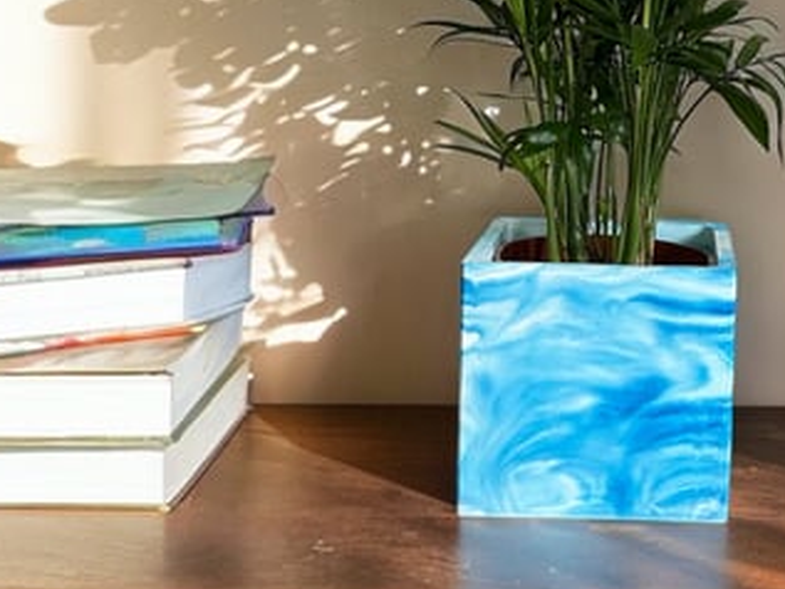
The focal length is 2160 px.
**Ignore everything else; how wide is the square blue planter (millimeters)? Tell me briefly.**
Side to side, the width of the square blue planter is about 143 mm.

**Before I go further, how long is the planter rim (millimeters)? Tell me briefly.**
At full length, the planter rim measures close to 123 mm.

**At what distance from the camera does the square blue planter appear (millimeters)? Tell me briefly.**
From the lens, the square blue planter is about 939 mm away.

